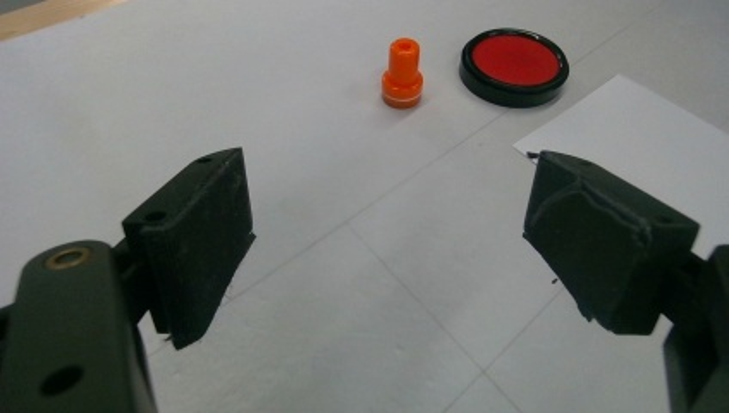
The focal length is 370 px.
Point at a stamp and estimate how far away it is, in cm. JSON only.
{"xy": [403, 74], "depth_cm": 22.1}
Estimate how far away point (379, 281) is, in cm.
17.2
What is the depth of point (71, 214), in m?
0.19
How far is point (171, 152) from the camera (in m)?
0.22
